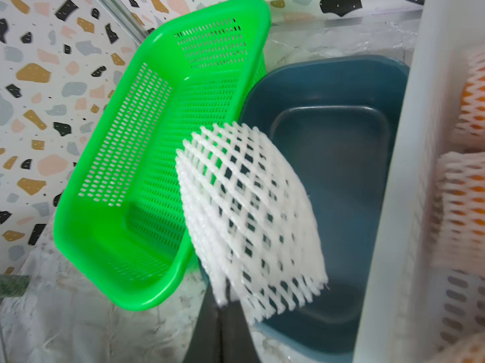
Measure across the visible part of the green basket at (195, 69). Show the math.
Physical size ≈ 36.8 cm
Edges: (101, 290), (215, 5)
Apparent size = sqrt((215 - 101)^2 + (290 - 5)^2) = 307 px
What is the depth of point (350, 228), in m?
0.220
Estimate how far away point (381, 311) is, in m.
0.113
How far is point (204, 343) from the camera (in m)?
0.063
